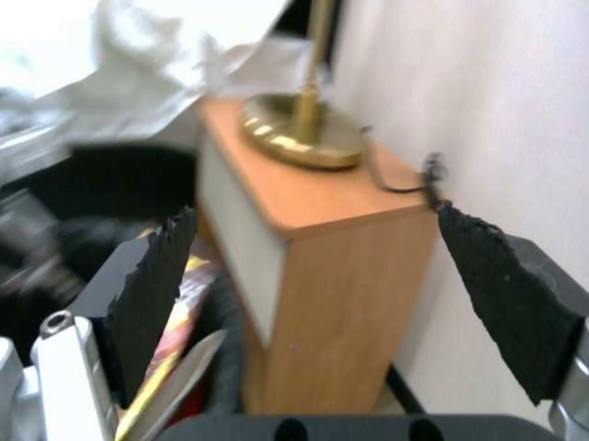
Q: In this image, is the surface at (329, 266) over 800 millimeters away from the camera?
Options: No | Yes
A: No
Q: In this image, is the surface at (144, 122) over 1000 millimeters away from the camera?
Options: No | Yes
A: No
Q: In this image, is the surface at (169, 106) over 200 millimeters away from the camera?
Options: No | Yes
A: Yes
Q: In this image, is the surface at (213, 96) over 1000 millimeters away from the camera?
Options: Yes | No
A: No
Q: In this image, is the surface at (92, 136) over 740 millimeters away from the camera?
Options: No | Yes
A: No
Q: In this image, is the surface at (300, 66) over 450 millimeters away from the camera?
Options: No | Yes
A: Yes
